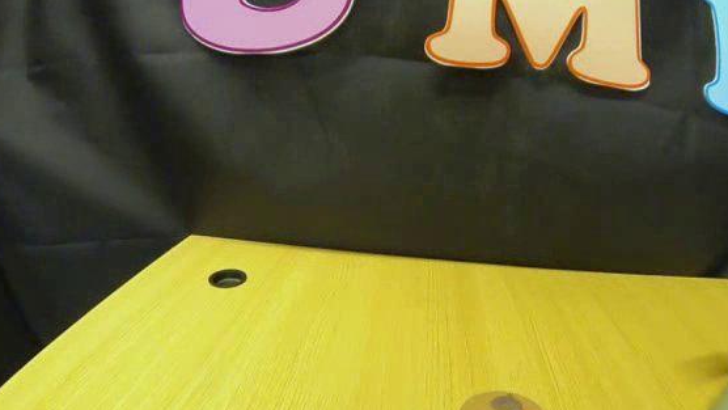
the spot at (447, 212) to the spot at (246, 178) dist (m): 0.314
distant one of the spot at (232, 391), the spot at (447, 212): spot at (447, 212)
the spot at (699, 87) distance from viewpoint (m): 0.511
